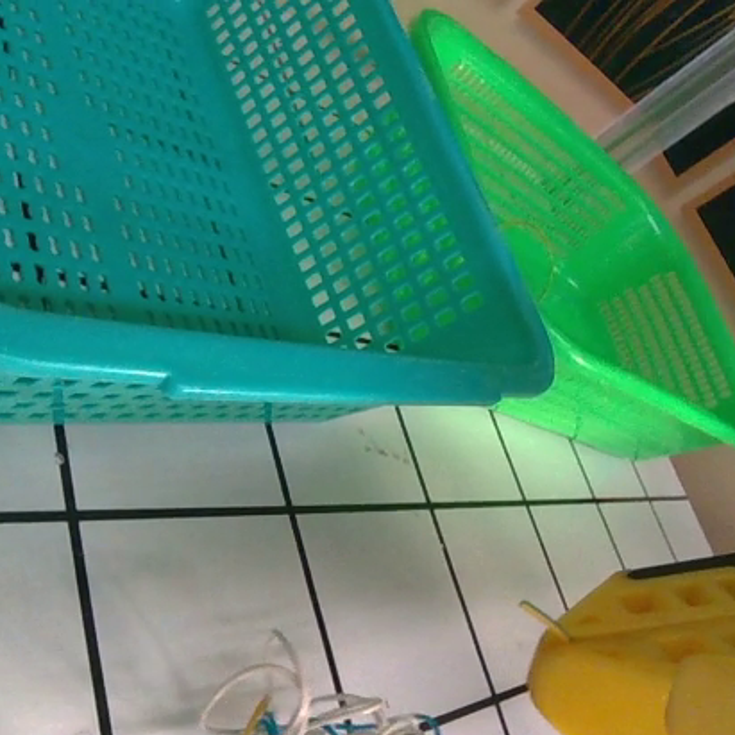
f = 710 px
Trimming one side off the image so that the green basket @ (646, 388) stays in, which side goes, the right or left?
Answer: left
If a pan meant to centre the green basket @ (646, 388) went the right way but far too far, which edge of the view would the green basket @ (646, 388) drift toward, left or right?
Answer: left
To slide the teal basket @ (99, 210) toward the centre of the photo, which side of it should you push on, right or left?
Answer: left
